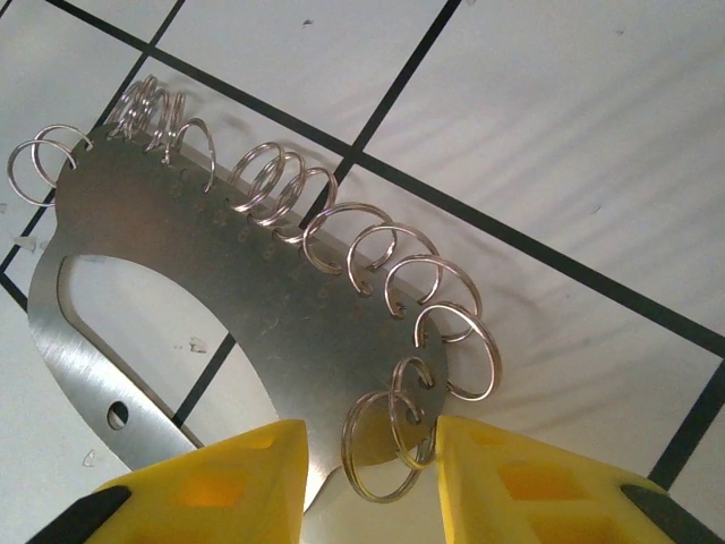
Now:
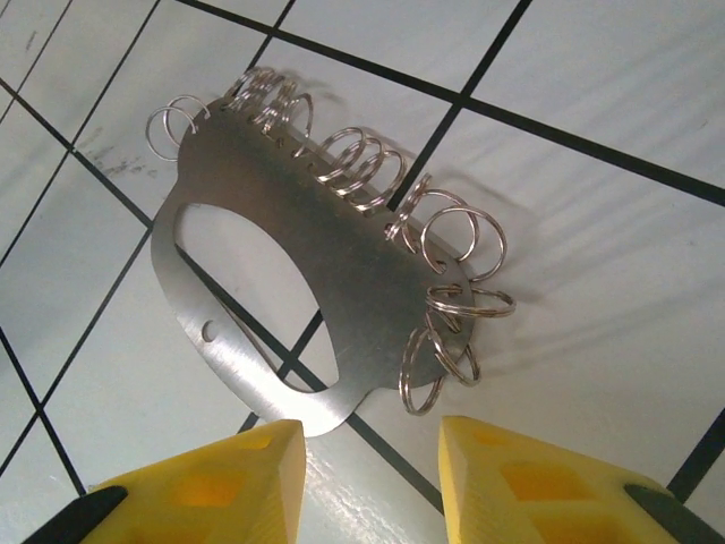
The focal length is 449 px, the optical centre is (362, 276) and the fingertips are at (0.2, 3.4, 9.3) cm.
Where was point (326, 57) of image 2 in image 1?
[209, 87]
